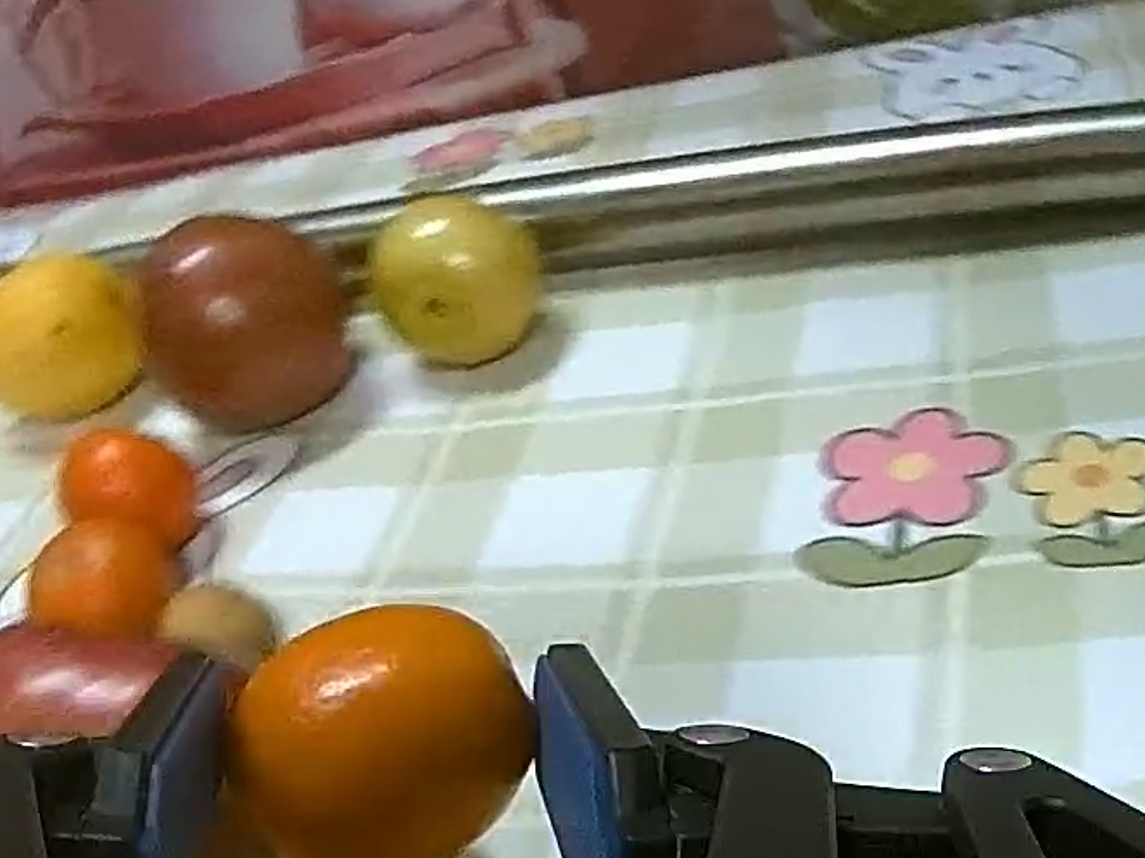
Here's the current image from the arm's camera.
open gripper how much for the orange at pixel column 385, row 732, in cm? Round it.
Looks like 3 cm.
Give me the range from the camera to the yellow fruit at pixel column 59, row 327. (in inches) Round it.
Depth: 16 in.
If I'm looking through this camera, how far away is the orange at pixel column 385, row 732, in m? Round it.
That's 0.14 m.
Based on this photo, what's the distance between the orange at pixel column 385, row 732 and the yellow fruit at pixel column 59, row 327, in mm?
Just about 287 mm.
